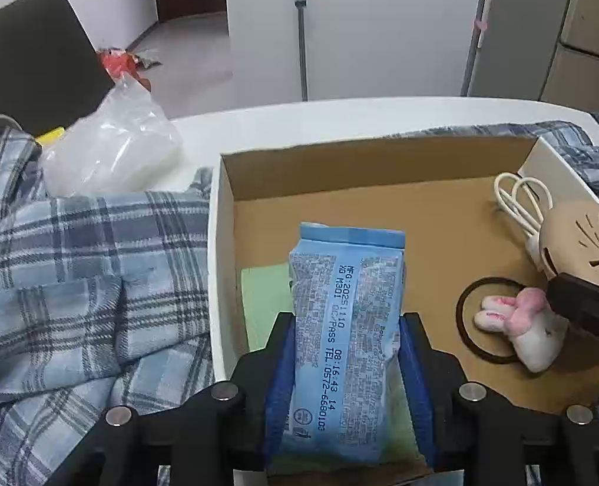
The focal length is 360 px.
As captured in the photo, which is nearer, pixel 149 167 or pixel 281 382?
pixel 281 382

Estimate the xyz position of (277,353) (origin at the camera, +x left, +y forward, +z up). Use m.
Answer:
(0.007, 0.098, -0.031)

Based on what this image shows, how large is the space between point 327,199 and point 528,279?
140 millimetres

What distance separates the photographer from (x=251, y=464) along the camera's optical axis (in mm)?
66

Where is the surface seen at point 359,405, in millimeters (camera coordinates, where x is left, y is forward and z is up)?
(-18, 107, -52)

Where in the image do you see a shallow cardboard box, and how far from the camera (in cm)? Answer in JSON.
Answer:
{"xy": [348, 167], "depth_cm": 22.8}

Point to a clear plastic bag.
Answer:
(112, 149)

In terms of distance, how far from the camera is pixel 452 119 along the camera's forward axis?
12.87 inches

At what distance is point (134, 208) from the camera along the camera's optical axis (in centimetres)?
19.4

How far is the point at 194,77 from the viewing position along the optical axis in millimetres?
2150

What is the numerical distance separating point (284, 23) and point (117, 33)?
2.213 m

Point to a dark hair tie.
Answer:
[466,303]

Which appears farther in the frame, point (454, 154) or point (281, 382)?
point (454, 154)

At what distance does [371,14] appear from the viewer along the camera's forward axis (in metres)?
1.049

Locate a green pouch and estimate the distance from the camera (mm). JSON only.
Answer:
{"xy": [262, 303], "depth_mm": 158}

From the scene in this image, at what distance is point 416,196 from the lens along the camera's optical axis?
23.8 cm

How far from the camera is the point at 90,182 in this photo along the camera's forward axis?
21.5cm

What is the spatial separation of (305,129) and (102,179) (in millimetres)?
180

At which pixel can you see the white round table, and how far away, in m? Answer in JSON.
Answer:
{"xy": [348, 114], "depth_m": 0.332}

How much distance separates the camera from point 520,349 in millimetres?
146

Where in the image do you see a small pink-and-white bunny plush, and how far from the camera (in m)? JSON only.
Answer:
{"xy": [523, 330], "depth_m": 0.148}

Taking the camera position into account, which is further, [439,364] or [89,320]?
[89,320]

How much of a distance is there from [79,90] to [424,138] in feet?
2.597
